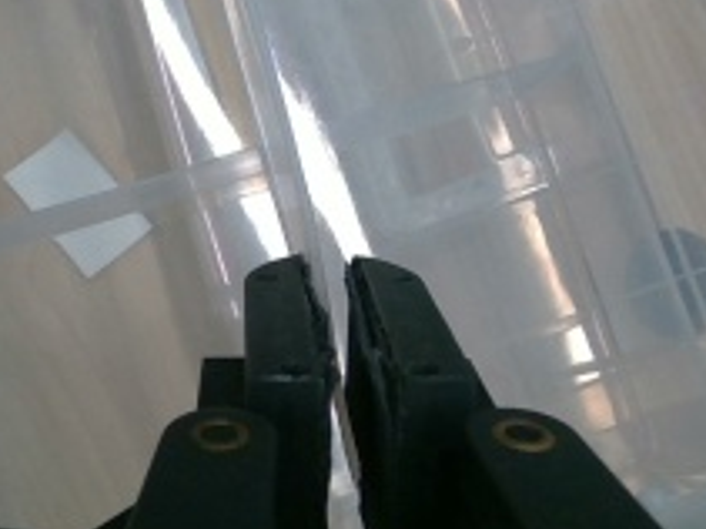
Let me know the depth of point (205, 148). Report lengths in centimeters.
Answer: Around 29.6cm.
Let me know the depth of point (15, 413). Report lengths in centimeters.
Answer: Around 26.2cm.
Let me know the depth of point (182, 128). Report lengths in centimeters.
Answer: Around 29.4cm.
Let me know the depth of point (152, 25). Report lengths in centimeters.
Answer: Around 29.7cm.
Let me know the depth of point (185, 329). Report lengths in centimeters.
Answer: Around 28.4cm.
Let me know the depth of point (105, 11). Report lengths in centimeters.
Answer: Around 29.1cm.
